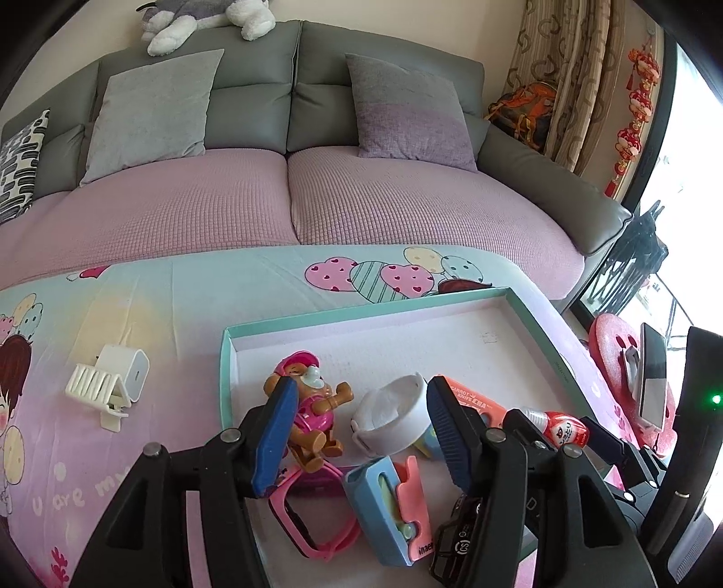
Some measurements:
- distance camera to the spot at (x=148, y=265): 0.260 m
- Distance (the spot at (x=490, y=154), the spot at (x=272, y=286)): 1.007 m
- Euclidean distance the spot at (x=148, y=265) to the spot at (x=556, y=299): 0.929 m
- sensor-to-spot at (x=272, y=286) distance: 0.268 m
